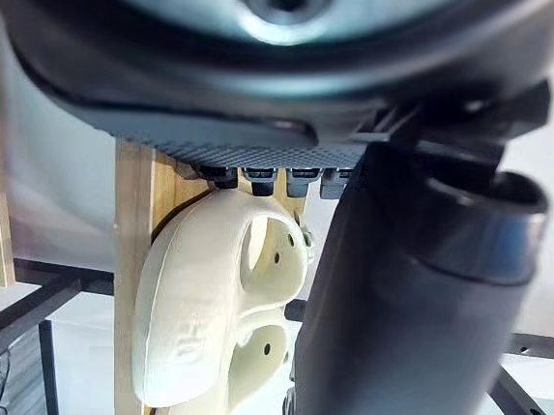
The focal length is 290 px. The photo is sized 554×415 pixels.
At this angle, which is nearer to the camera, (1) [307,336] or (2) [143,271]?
(1) [307,336]

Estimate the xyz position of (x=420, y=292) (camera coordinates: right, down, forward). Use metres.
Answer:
(0.025, 0.015, 0.049)

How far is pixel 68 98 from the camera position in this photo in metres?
0.06

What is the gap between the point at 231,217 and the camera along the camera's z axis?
0.13 meters

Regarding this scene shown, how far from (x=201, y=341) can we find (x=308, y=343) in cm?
6.9

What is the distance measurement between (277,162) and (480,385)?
0.228 feet

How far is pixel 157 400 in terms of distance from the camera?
114 mm

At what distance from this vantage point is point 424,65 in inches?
1.93

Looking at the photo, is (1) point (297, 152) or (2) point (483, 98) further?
(1) point (297, 152)

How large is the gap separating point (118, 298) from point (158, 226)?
32mm

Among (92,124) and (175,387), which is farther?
(175,387)

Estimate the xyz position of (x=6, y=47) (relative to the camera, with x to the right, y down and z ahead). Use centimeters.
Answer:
(-28.5, -16.8, 31.3)

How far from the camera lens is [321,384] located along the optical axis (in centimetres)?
6.3

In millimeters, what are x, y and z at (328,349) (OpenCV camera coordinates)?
(11, 31, 62)

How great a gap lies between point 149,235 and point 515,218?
0.353ft

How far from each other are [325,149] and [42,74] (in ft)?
0.19

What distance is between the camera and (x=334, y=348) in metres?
0.06

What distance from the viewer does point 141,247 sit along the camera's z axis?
109 mm

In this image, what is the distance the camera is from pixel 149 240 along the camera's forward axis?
0.11m

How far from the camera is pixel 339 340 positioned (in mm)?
59

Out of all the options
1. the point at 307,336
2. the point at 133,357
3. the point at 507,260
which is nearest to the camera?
the point at 507,260

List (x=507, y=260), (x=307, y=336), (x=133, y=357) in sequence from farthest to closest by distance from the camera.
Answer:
1. (x=133, y=357)
2. (x=307, y=336)
3. (x=507, y=260)
